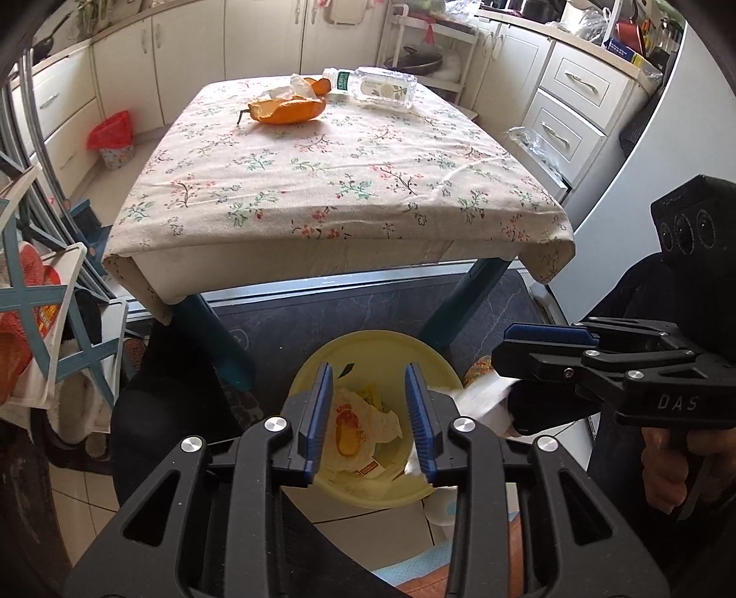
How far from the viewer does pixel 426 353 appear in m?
0.350

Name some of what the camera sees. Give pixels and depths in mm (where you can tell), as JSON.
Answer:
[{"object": "yellow bin", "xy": [368, 338], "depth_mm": 354}, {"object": "small red-lined bin", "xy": [113, 138]}, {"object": "crumpled printed wrapper", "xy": [354, 423], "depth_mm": 450}, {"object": "clear plastic bottle", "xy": [382, 88]}, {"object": "tissue", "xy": [295, 88], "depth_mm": 351}, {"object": "floral cloth", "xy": [331, 184], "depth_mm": 229}]

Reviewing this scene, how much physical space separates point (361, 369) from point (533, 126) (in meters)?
0.955

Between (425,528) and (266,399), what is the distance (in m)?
0.415

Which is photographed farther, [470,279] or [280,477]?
[470,279]

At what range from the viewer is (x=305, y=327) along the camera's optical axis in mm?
615

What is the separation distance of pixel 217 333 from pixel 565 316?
789 mm

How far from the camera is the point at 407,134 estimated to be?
322 millimetres

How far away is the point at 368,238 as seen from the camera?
8.87 inches

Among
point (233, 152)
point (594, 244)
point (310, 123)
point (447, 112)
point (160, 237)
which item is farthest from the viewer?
point (594, 244)

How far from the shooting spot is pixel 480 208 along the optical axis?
245mm

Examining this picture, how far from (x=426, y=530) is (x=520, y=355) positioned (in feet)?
1.696

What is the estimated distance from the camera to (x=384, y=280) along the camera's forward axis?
716 mm

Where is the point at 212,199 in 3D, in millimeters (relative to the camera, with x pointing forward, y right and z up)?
(200, -127, 82)

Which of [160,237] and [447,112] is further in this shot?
[447,112]

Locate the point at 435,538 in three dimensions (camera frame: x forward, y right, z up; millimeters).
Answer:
(398, 137, -471)

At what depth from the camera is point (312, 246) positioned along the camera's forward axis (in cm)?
22.7

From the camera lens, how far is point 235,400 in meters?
0.502
